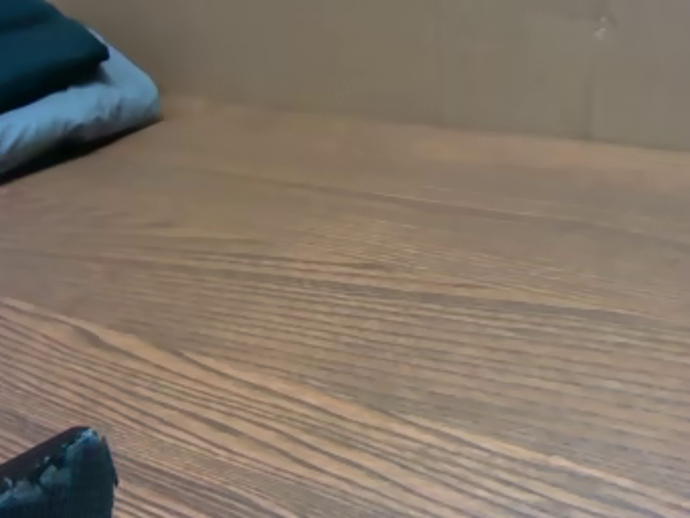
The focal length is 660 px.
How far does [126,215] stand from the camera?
1.838ft

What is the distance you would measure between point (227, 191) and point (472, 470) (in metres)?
0.352

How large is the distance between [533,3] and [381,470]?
0.430 metres

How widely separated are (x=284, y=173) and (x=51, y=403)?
0.290 meters

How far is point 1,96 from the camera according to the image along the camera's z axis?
0.625 meters

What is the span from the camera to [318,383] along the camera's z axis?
0.367 m

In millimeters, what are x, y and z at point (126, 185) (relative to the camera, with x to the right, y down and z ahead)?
(-194, -67, 611)

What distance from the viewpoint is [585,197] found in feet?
1.668

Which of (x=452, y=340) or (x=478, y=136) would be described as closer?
(x=452, y=340)

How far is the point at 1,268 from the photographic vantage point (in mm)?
508

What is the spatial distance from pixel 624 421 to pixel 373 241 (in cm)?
22.6

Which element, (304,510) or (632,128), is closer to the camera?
(304,510)

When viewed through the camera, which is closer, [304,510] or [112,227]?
[304,510]

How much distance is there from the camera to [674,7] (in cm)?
50.1

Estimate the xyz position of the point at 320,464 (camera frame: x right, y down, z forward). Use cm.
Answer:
(-1.0, 9.8, 32.2)

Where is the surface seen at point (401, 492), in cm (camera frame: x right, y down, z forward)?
(2.7, 10.6, 30.3)

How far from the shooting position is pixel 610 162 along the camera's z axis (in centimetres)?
55.2

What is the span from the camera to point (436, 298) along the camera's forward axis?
420 mm

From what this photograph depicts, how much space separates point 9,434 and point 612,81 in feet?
1.701

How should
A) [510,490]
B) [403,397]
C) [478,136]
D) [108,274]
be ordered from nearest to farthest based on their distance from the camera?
[510,490]
[403,397]
[108,274]
[478,136]

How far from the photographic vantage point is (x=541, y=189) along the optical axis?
0.526m

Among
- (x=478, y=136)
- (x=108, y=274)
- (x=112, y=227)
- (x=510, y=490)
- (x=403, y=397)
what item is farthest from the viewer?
(x=478, y=136)

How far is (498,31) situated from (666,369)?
1.191 feet
